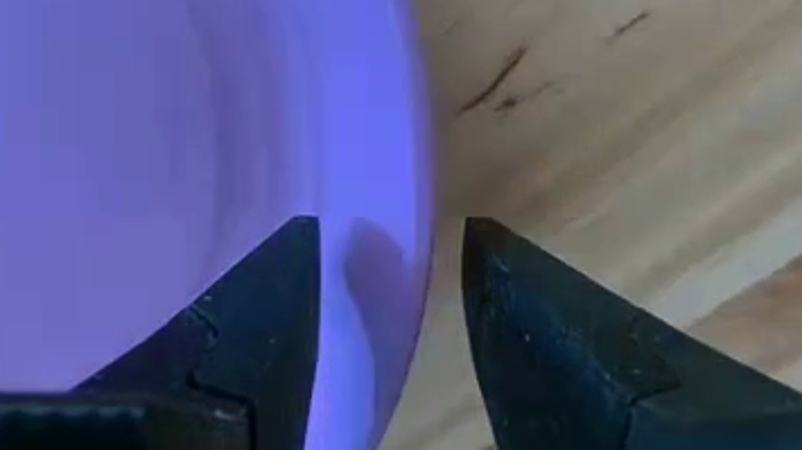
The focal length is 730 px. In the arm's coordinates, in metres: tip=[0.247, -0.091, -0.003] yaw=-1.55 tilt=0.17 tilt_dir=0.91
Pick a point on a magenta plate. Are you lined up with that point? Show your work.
Magenta plate: pixel (10, 35)
Where the gripper would land: (402, 251)
Gap right in the picture ≈ -0.066 m
Gap up in the picture ≈ 0.030 m
Picture right, in the arm's axes = (cos(yaw), sin(yaw)) = (cos(-1.55), sin(-1.55)) = (0.021, -1.000)
Picture up, in the arm's axes = (-sin(yaw), cos(yaw)) = (1.000, 0.021)
Move = gap right · picture right + gap up · picture up = -0.066 · (0.021, -1.000) + 0.030 · (1.000, 0.021) = (0.029, 0.067) m
Target = tip + move = (0.247, -0.091) + (0.029, 0.067) = (0.276, -0.024) m
Length of the move = √(0.029² + 0.067²) = 0.073 m
Lined up (within 0.02 m)? 0.073 ≥ 0.02, so no
